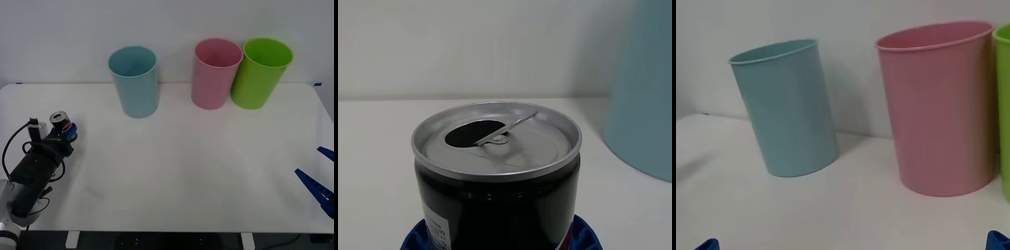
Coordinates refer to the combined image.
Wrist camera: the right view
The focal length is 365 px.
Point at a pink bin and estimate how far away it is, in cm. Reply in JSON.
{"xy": [938, 108], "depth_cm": 44.7}
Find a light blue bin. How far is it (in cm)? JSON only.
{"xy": [787, 108], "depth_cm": 59.4}
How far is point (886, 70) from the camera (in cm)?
46.5
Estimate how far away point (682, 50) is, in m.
1.00
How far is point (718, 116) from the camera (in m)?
1.05
